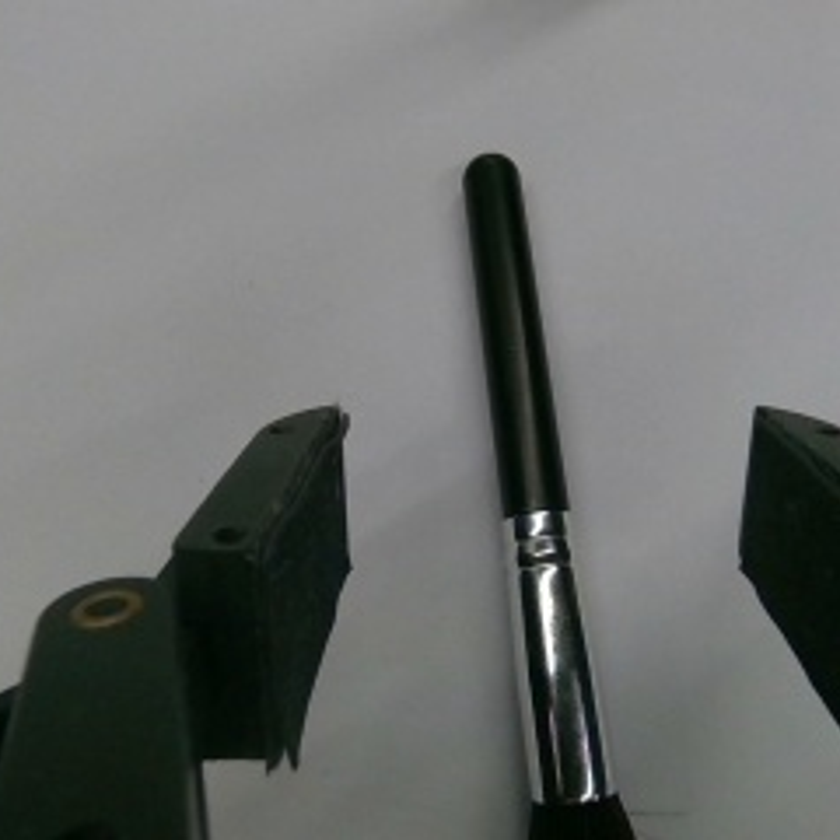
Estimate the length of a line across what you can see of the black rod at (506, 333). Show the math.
Actual size ≈ 1.1 cm
Edges: (485, 337), (541, 329)
Apparent size = sqrt((541 - 485)^2 + (337 - 329)^2) = 57 px
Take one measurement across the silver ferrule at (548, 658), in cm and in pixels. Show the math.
Actual size ≈ 1.2 cm
Edges: (521, 662), (590, 652)
Apparent size = sqrt((590 - 521)^2 + (662 - 652)^2) = 70 px
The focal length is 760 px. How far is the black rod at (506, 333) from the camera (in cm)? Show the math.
Distance = focal length * actual size / apparent size = 760 * 1.1 / 57 = 14.7 cm
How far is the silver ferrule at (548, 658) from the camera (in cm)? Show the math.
Distance = focal length * actual size / apparent size = 760 * 1.2 / 70 = 13.0 cm
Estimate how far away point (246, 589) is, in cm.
6.8
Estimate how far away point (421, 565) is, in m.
0.139
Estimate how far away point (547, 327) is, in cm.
15.1
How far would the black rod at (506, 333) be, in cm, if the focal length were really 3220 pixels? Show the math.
Distance = focal length * actual size / apparent size = 3220 * 1.1 / 57 = 62.1 cm
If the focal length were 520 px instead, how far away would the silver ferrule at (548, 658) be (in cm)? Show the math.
Distance = focal length * actual size / apparent size = 520 * 1.2 / 70 = 8.9 cm
